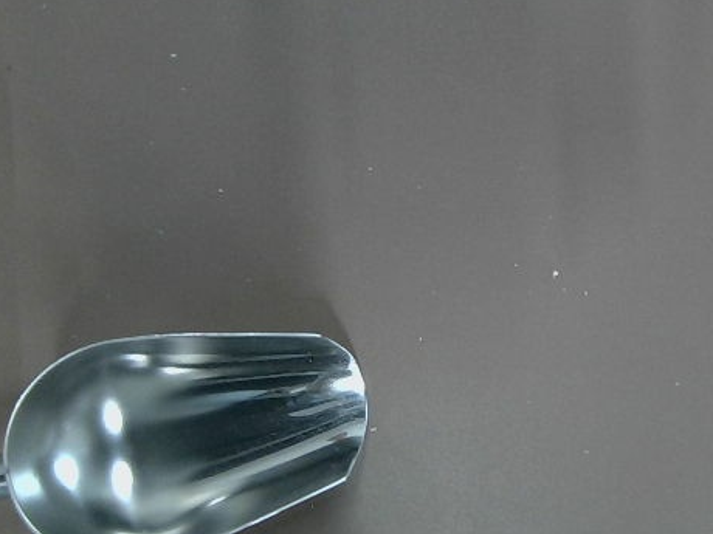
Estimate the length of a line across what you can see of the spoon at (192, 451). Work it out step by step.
Physical span ≈ 14.4 cm
Opposite edges: (3, 451), (358, 451)
Span in the image = 358 - 3 = 355 px
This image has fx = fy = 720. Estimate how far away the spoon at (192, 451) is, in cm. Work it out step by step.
Depth = focal length · physical span / span in the image = 720 · 14.4 / 355 = 29.2 cm
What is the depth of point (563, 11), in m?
0.33
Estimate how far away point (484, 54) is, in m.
0.33
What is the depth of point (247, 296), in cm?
33.3
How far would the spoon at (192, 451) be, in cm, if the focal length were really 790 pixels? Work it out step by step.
Depth = focal length · physical span / span in the image = 790 · 14.4 / 355 = 32.0 cm
